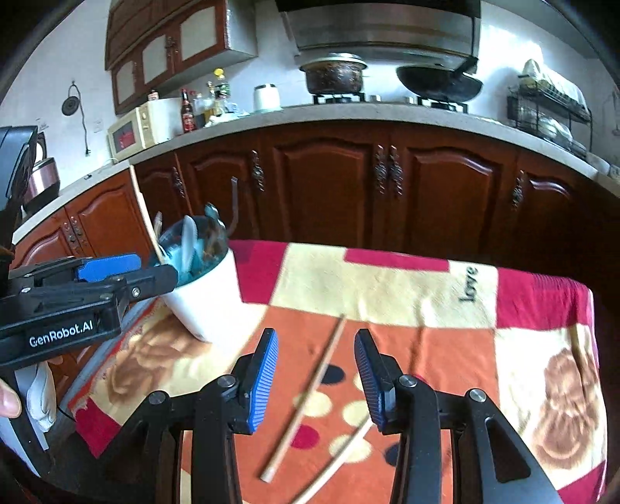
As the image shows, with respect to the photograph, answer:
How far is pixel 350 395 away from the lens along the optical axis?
23.9 cm

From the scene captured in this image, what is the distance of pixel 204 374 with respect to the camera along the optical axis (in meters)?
0.27

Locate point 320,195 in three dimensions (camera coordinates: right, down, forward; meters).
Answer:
(0.025, -0.257, 0.741)

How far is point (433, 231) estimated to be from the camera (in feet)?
2.26

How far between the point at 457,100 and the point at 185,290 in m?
0.97

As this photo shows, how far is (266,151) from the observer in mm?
690

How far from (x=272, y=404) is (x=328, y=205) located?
25.41 inches

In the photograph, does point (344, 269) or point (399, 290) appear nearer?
point (399, 290)

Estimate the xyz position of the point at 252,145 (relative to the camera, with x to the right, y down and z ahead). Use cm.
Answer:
(-19.9, -42.7, 68.9)

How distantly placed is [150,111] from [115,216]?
24.24 inches

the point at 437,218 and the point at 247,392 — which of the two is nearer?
the point at 247,392

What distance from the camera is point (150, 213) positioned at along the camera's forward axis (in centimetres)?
103.2

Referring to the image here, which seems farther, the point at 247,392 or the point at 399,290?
the point at 399,290

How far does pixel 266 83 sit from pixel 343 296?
4.238 feet

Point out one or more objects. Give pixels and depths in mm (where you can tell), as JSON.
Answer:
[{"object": "microwave", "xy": [136, 124], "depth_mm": 884}, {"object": "white utensil cup", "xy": [209, 299], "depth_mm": 266}, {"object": "pot", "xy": [335, 76], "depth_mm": 604}, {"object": "wok", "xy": [438, 81]}]

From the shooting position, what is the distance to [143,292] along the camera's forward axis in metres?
0.12

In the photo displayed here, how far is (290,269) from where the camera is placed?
0.38 m

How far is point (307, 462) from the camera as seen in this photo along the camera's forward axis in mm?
181
